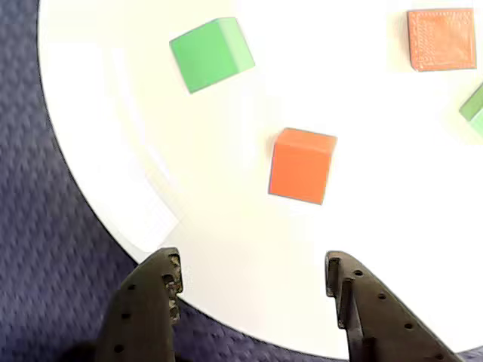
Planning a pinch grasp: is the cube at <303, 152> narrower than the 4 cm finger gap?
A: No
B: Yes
B

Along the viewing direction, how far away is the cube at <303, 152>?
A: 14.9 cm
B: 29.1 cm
A

